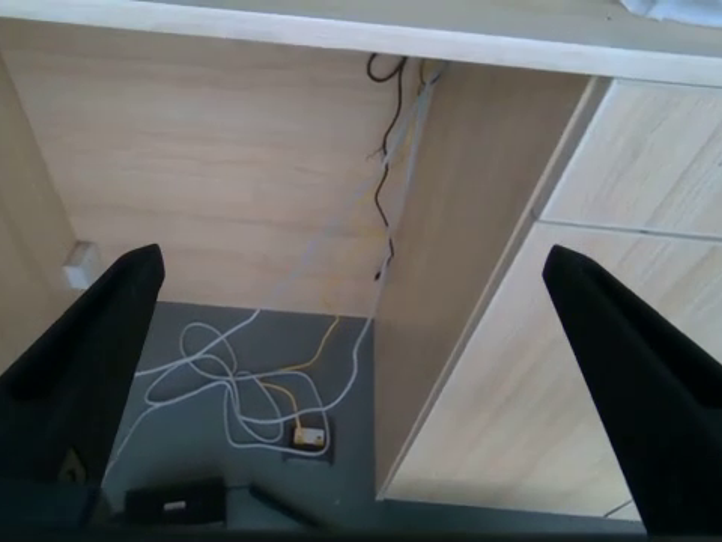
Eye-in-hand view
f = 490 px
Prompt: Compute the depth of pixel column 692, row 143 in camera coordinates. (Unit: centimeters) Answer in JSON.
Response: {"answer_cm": 38.1}

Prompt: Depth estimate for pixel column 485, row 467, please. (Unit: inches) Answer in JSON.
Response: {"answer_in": 34.2}

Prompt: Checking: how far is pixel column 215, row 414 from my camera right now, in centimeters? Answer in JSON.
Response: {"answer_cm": 112.0}

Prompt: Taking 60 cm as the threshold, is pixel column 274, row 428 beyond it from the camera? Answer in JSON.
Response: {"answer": true}

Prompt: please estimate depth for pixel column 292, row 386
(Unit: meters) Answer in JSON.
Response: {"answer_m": 1.186}

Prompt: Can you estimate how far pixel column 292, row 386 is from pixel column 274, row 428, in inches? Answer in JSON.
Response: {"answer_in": 4.4}

